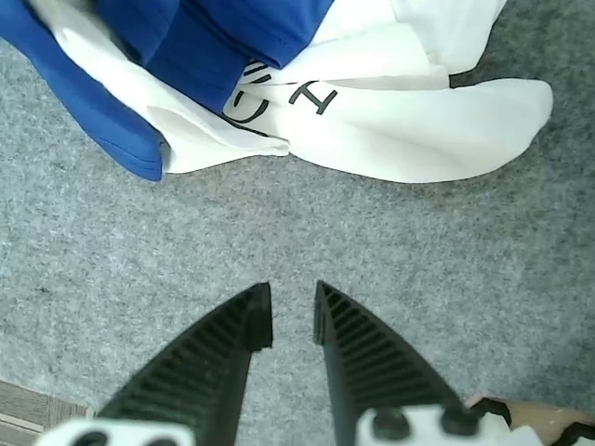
Seen from the camera, of point x=178, y=413 and point x=504, y=313 the further one is point x=504, y=313.
The depth at point x=103, y=363 is 27.4 centimeters.
The distance from the camera to point x=368, y=158 comes out to 20.0 centimeters.
Checking point x=225, y=373 against point x=540, y=290, the one with less depth is point x=225, y=373.
Point x=228, y=320 sits 11.3 centimeters from the camera.
The distance from point x=178, y=413 to point x=228, y=320 is 3.4 centimeters.
The distance of point x=540, y=290 from point x=103, y=363 is about 26.8 centimeters.
